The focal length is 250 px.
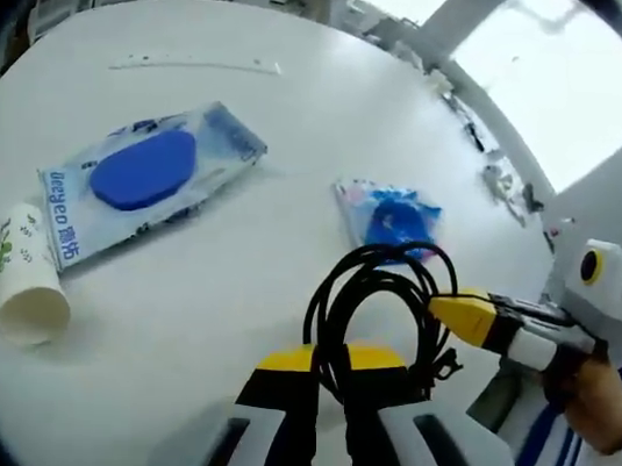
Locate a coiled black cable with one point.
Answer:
[373,315]

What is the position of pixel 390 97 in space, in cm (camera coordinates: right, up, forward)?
(19.1, 33.8, 52.1)

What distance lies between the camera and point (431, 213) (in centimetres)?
28.9

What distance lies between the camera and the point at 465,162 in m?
0.57

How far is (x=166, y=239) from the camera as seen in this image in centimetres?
17.1

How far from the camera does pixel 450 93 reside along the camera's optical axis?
1.02 meters

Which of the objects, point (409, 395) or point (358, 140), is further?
point (358, 140)

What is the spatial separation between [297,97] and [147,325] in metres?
0.35

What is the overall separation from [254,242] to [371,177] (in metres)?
0.19

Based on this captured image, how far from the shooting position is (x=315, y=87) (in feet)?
1.24

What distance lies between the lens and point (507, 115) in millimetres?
1460

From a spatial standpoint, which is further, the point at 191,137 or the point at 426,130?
the point at 426,130

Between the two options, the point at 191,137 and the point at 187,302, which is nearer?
the point at 187,302

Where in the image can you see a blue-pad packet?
[152, 180]

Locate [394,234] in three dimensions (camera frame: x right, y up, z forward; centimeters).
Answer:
(9.5, -0.1, 26.9)

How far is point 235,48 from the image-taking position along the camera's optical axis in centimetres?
35.2

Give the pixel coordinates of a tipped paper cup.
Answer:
[28, 279]

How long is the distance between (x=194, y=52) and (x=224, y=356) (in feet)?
1.45

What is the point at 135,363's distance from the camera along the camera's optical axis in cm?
12.0

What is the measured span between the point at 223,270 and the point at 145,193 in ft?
0.30

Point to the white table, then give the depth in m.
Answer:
(274,116), 0.292 m
